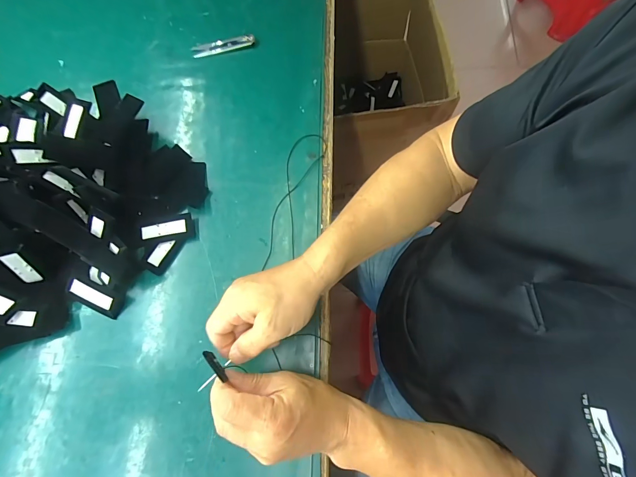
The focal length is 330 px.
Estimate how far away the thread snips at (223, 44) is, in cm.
52.3
